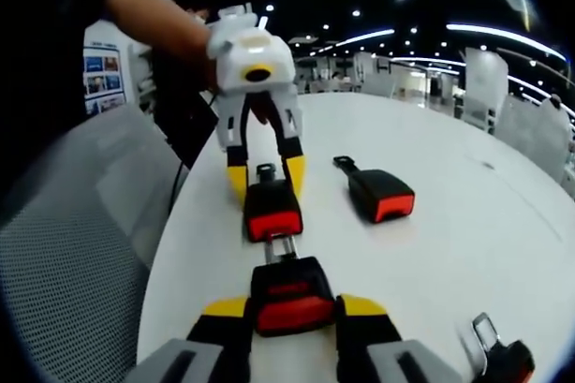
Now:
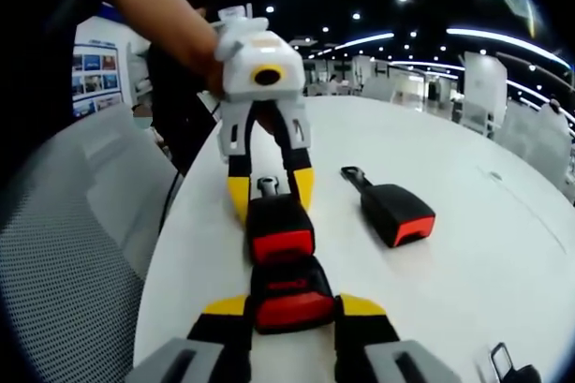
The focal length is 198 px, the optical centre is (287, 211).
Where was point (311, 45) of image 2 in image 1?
[312, 42]
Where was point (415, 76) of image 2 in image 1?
[417, 72]
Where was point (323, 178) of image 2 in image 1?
[317, 168]
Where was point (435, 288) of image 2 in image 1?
[416, 260]
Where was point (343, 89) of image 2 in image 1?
[345, 86]
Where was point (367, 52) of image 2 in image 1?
[368, 49]
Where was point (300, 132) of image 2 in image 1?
[292, 122]
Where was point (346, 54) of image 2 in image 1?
[347, 51]
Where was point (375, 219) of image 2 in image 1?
[360, 199]
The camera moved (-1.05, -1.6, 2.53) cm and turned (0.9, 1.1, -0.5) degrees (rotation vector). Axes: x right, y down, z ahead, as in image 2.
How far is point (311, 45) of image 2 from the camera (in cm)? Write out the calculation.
Match in image 1: (312, 42)
Lens distortion: too large to triangulate
Estimated depth ≈ 434.4 cm
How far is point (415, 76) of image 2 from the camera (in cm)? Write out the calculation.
Match in image 1: (417, 72)
Lens distortion: too large to triangulate
Estimated depth ≈ 381.8 cm
